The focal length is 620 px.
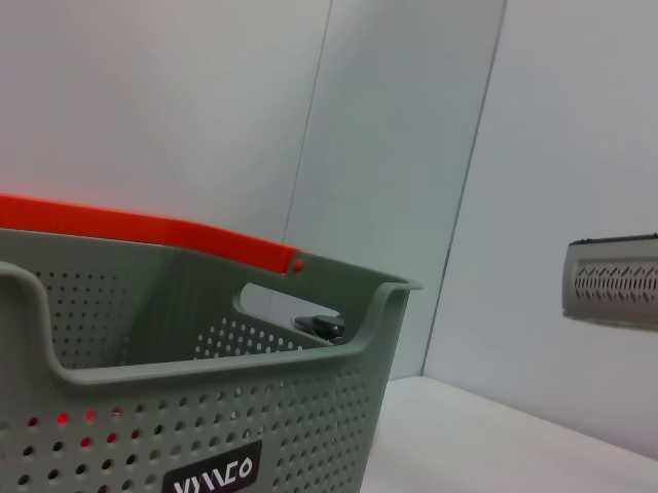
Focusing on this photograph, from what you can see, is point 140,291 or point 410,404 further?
point 410,404

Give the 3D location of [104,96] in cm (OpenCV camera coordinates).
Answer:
(-16.8, -12.0, 48.6)

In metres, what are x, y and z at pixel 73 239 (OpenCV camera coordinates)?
(-0.188, -0.008, 0.475)

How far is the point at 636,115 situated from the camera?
2.773 ft

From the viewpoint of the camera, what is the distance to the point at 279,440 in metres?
0.313

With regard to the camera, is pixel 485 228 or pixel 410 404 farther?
pixel 485 228

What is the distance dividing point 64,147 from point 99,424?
0.302 metres

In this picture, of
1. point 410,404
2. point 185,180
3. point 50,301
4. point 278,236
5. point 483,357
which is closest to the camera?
point 50,301

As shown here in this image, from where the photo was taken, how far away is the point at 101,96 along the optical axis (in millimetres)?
484

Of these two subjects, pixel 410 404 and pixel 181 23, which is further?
pixel 410 404

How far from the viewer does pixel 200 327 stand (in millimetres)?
538

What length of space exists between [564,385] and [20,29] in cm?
78.7

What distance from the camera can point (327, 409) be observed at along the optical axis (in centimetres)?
34.5

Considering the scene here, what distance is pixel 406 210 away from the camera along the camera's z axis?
0.858 m

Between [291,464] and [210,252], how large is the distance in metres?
0.253

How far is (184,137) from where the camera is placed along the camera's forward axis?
1.806 feet

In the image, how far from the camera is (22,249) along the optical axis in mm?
447

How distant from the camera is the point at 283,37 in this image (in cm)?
61.2

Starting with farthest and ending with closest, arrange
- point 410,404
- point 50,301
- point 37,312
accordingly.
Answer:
1. point 410,404
2. point 50,301
3. point 37,312

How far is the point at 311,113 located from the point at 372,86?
11.1cm

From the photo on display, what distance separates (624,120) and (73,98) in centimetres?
70.9

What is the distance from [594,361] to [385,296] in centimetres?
62.1

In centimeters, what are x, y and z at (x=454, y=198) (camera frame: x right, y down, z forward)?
(20.2, -8.0, 96.0)
